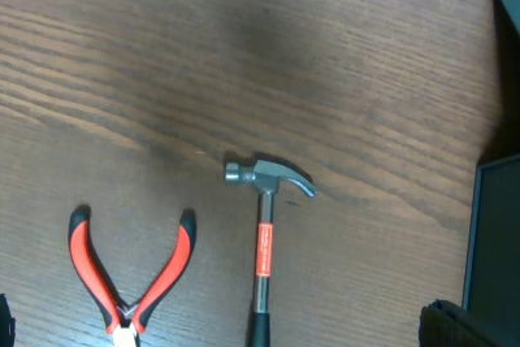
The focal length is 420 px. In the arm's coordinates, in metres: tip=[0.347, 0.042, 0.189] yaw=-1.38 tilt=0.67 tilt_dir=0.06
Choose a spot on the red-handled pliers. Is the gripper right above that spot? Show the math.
Red-handled pliers: at (125, 317)
Where the gripper would land: (186, 280)
Error right in the image ≈ -0.040 m
Error up in the image ≈ -0.024 m
Image right, in the arm's axes = (cos(yaw), sin(yaw)) = (cos(-1.38), sin(-1.38)) = (0.190, -0.982)
Image up, in the arm's axes = (-sin(yaw), cos(yaw)) = (0.982, 0.190)
Move = error right × image right + error up × image up = -0.040 × (0.190, -0.982) + (-0.024) × (0.982, 0.190) = (-0.031, 0.035) m
New position = tip + move = (0.347, 0.042) + (-0.031, 0.035) = (0.316, 0.077) m
Length of the move = √((-0.031)² + 0.035²) = 0.047 m
Lined up (within 0.02 m)? 0.047 ≥ 0.02, so no
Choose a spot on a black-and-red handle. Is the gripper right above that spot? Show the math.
Black-and-red handle: at (180, 260)
Where the gripper would land: (186, 280)
Error right in the image ≈ -0.006 m
Error up in the image ≈ 0.013 m
Image right, in the arm's axes = (cos(yaw), sin(yaw)) = (cos(-1.38), sin(-1.38)) = (0.190, -0.982)
Image up, in the arm's axes = (-sin(yaw), cos(yaw)) = (0.982, 0.190)
Move = error right × image right + error up × image up = -0.006 × (0.190, -0.982) + 0.013 × (0.982, 0.190) = (0.012, 0.008) m
New position = tip + move = (0.347, 0.042) + (0.012, 0.008) = (0.359, 0.050) m
Length of the move = √(0.012² + 0.008²) = 0.014 m
Lined up (within 0.02 m)? 0.014 < 0.02, so yes
